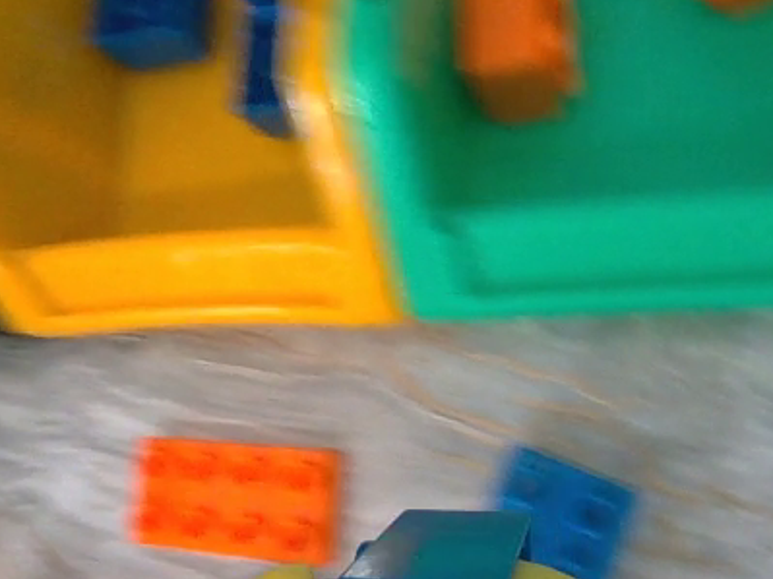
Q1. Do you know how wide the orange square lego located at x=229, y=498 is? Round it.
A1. About 3 cm.

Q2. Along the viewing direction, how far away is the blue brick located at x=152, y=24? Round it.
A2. About 23 cm.

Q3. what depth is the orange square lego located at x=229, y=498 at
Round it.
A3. About 21 cm.

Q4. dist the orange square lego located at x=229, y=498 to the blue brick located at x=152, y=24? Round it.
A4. About 14 cm.

